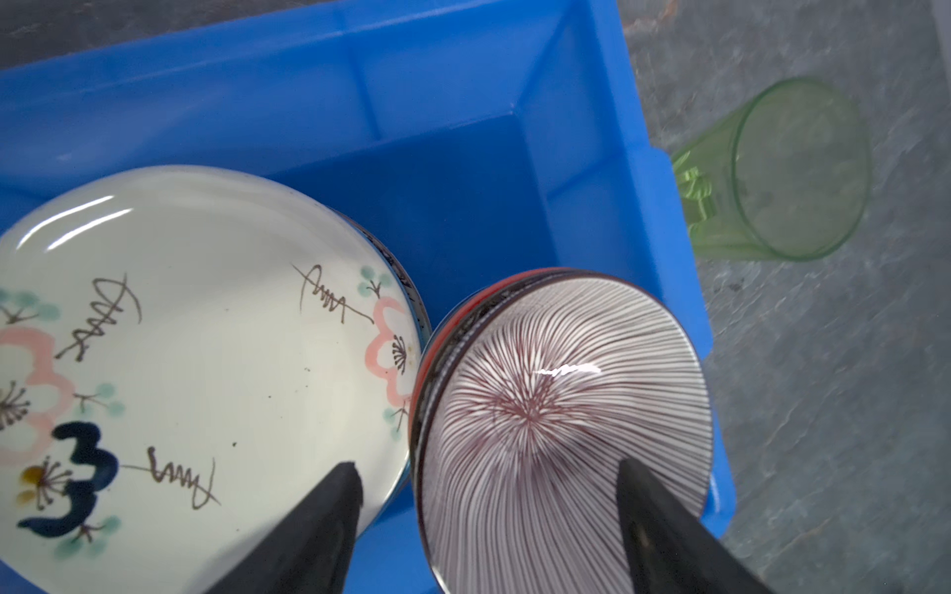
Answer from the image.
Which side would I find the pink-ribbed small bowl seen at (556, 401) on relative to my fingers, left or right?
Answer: Right
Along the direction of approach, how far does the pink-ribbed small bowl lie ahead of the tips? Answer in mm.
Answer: 61 millimetres
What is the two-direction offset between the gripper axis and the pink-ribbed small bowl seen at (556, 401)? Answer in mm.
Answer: 37 millimetres to the right; 29 millimetres down
